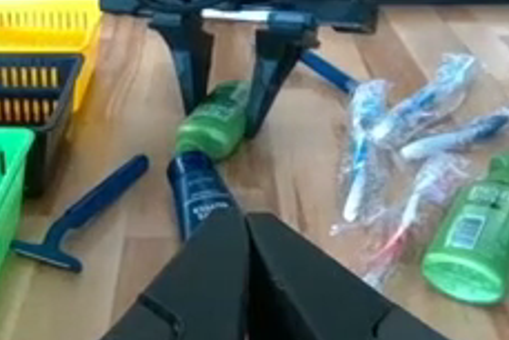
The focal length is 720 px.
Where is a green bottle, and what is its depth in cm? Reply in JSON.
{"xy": [212, 127], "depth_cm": 46.0}
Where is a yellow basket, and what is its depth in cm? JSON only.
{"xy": [10, 23], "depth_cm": 61.0}
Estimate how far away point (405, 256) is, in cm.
37.2
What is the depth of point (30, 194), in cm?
43.0
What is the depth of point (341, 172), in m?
0.45
